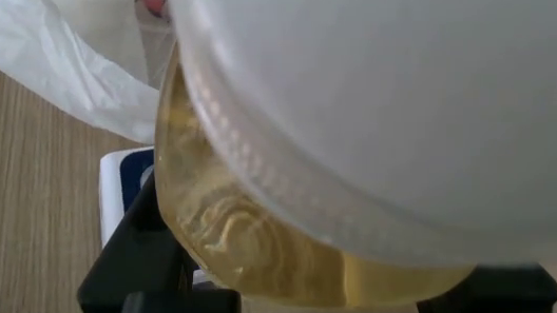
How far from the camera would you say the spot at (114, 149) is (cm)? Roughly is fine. 27 centimetres
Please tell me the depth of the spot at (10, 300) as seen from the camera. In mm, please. 205 millimetres
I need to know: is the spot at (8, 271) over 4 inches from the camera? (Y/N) Y
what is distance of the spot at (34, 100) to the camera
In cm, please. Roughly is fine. 27 centimetres
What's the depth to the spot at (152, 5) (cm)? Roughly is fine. 35 centimetres
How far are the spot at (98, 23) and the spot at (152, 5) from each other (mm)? 69 millimetres
